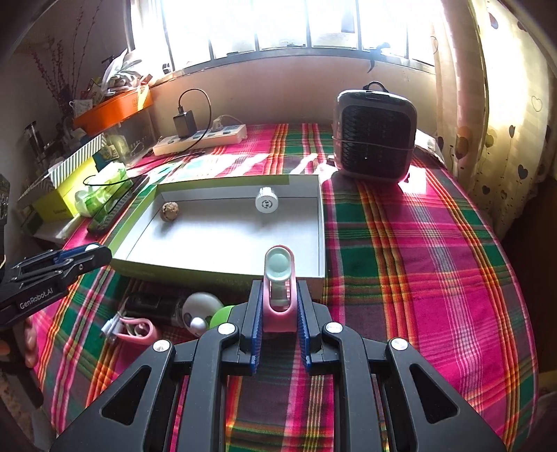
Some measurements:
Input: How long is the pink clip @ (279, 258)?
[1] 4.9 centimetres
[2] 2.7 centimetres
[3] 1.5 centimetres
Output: [1]
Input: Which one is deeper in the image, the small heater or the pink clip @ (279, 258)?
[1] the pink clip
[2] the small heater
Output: [2]
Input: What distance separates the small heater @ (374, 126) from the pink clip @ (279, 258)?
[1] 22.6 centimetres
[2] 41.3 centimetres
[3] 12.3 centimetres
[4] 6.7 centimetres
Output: [1]
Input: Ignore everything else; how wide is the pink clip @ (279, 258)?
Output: 1.7 centimetres
